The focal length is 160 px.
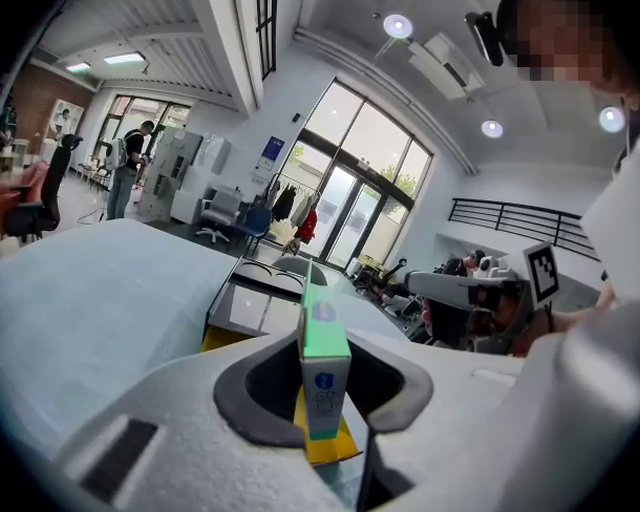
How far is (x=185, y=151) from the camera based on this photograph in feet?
6.484

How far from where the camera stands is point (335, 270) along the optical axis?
4189 millimetres

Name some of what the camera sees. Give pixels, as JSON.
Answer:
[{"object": "bandage box", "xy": [323, 349]}]

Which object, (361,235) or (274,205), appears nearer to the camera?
(274,205)

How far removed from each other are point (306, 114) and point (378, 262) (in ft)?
13.048

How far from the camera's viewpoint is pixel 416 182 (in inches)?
156.02

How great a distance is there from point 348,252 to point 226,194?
3160mm

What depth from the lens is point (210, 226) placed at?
255.7 cm

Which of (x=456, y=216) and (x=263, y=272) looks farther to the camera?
(x=456, y=216)

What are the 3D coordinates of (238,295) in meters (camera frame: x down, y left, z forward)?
(0.081, 0.166, 0.298)

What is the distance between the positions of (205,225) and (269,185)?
1484 mm

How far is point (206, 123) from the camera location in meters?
2.201

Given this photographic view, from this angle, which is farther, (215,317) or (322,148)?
(322,148)

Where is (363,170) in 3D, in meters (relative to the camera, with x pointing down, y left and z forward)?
(-2.102, -1.074, 3.519)

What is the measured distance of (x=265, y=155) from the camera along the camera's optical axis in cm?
275.2

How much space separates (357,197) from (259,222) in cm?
248.1

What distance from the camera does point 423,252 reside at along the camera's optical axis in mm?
4298

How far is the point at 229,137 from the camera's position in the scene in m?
2.454
